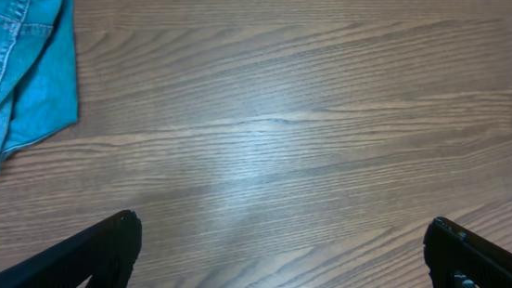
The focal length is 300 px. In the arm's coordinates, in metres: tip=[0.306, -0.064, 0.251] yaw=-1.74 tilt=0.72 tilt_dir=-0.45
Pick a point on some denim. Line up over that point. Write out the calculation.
Denim: pixel (31, 51)
Spot straight below the gripper: (228, 202)
Error right in the image ≈ -0.203 m
Error up in the image ≈ 0.143 m
Image right, in the arm's axes = (cos(yaw), sin(yaw)) = (cos(-1.74), sin(-1.74)) = (-0.168, -0.986)
Image up, in the arm's axes = (-sin(yaw), cos(yaw)) = (0.986, -0.168)
Move = error right * image right + error up * image up = -0.203 * (-0.168, -0.986) + 0.143 * (0.986, -0.168) = (0.175, 0.176) m
Goal = tip + move = (0.306, -0.064) + (0.175, 0.176) = (0.481, 0.112) m
Distance to move = sqrt(0.175^2 + 0.176^2) = 0.248 m
Lined up before moving (within 0.02 m)? 0.248 >= 0.02, so no
